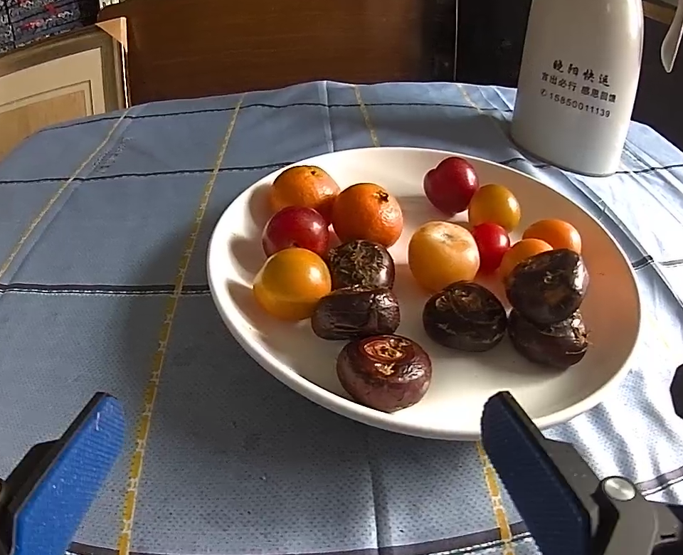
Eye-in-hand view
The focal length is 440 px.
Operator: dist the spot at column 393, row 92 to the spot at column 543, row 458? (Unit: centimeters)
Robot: 56.9 centimetres
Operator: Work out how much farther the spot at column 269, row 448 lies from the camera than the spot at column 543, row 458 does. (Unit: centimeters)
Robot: 10.3 centimetres
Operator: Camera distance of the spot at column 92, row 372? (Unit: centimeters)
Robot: 20.6 centimetres
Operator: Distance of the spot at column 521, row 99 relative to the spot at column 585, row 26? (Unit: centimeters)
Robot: 12.0 centimetres
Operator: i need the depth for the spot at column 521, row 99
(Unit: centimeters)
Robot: 43.2 centimetres
